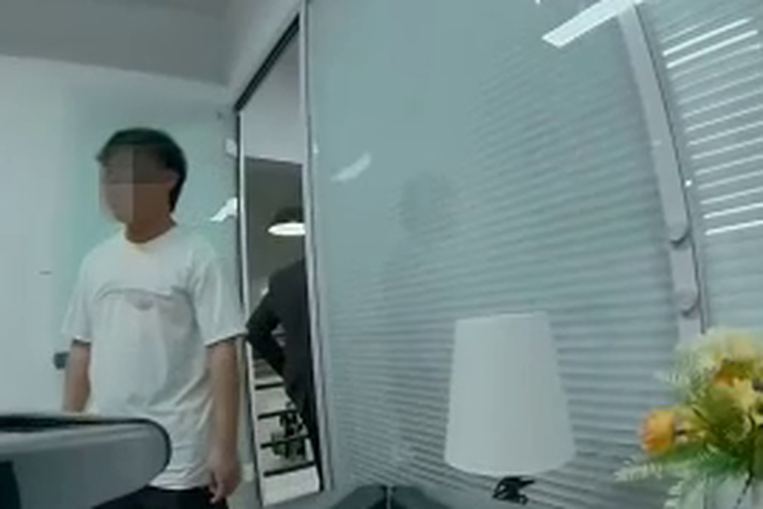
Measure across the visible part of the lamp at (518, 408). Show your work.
Real size ≈ 13.1 cm
Opposite edges: (450, 408), (566, 408)
Size in pixels = 566 - 450 = 116 px
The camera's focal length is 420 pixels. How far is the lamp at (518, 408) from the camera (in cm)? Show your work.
Depth = focal length · real size / size in pixels = 420 · 13.1 / 116 = 47.4 cm
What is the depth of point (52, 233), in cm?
168.0
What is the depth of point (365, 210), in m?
1.180
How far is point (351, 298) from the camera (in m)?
1.238
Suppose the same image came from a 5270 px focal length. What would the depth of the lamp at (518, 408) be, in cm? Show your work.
Depth = focal length · real size / size in pixels = 5270 · 13.1 / 116 = 595.1 cm
